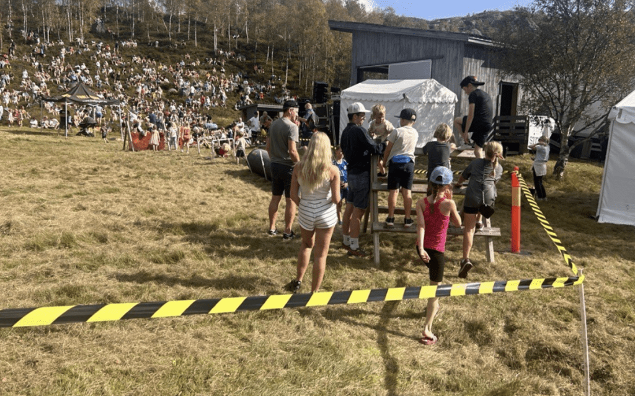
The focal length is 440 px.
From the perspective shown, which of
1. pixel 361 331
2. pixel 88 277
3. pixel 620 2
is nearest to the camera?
pixel 361 331

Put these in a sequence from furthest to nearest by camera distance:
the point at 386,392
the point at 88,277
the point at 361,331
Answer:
the point at 88,277, the point at 361,331, the point at 386,392

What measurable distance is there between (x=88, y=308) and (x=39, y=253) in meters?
4.05

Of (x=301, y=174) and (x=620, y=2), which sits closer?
(x=301, y=174)

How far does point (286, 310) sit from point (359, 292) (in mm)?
1690

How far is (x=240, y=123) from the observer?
75.9 ft

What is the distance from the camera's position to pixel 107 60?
176 feet

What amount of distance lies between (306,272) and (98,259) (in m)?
2.69

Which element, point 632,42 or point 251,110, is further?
point 251,110

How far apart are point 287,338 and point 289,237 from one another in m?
3.03

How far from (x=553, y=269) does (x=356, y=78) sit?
62.9 feet

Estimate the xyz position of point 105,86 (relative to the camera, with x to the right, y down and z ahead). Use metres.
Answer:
(-21.94, -11.50, 45.03)

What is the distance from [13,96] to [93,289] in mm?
37509

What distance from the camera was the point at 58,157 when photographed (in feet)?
44.2

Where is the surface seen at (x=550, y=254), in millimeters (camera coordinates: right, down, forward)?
(3779, 921, 7074)

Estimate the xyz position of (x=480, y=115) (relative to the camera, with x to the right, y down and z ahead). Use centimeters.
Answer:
(260, -132, 696)

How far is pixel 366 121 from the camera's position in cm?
1769

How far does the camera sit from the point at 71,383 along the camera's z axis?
3.13m

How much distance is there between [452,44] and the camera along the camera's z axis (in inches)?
746

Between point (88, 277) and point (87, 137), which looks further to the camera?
point (87, 137)

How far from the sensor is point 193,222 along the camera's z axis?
25.0ft

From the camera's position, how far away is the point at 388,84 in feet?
59.8

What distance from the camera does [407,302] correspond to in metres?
4.96
